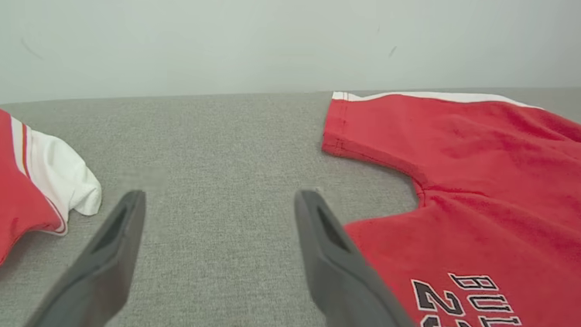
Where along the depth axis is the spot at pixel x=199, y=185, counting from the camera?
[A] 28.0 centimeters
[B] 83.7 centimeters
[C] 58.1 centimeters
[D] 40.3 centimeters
[A] 28.0 centimeters
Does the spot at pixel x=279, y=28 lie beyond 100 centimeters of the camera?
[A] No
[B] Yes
[A] No
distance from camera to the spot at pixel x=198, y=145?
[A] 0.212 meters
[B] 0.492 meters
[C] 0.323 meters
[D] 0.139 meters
[C] 0.323 meters
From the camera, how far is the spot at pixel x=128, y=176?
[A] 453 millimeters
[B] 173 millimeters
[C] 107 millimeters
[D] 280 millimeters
[D] 280 millimeters
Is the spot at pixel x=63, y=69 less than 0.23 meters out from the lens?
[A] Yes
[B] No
[B] No
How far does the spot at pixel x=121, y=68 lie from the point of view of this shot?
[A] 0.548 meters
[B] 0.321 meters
[A] 0.548 meters
